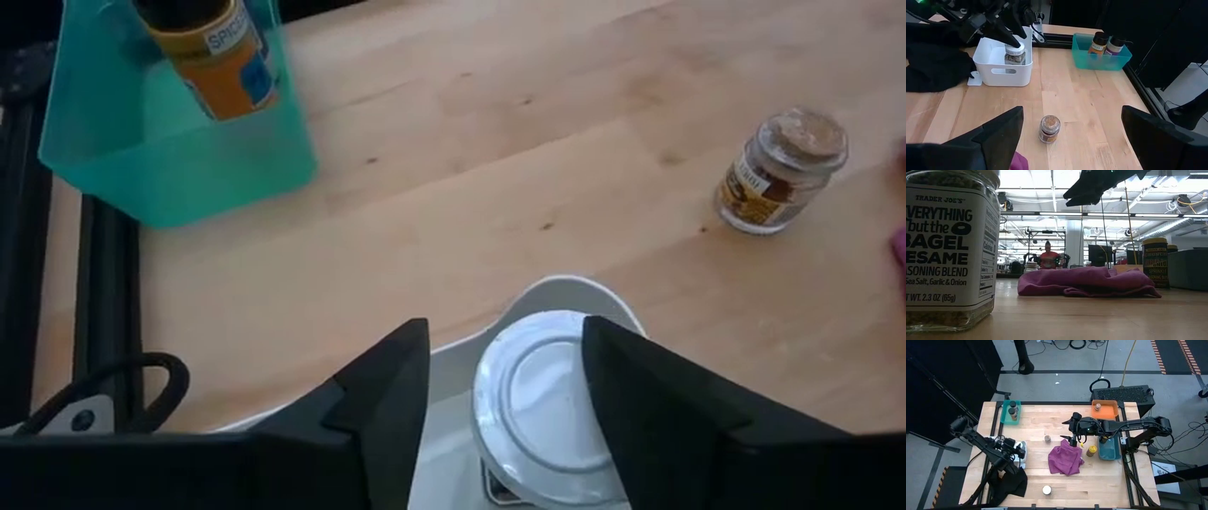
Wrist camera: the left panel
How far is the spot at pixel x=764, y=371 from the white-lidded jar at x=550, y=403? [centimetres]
17.3 centimetres
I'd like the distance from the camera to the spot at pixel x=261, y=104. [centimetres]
27.7 centimetres
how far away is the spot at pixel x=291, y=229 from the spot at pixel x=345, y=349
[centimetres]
8.2 centimetres
